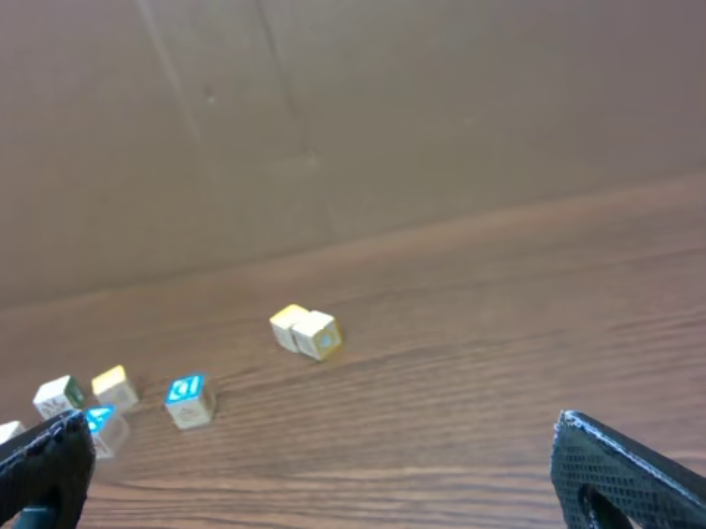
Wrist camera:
<question>Is the distance from the camera to the surface at [534, 63] smaller than the distance from the camera to the surface at [697, 368]?</question>
<answer>nope</answer>
<question>So how far is the surface at [465, 182] from the surface at [5, 271]?</question>
<answer>78.6 centimeters</answer>
<question>Which one's nearer, the surface at [572, 478] or the surface at [5, 271]?</question>
<answer>the surface at [572, 478]</answer>
<question>What is the depth value of the surface at [465, 182]?</question>
<answer>59.6 centimeters</answer>
<question>Along the viewing direction, how far away is the surface at [227, 488]?</question>
<answer>32.5 centimeters</answer>
<question>How far does the camera sit from the surface at [583, 231]?</question>
<answer>49.9 centimeters</answer>
<question>How far is the surface at [572, 478] located from the surface at [697, 368]?</question>
<answer>28.6 centimeters</answer>
<question>Distance, the surface at [583, 231] to the surface at [227, 488]?</question>
<answer>41.0 centimeters</answer>
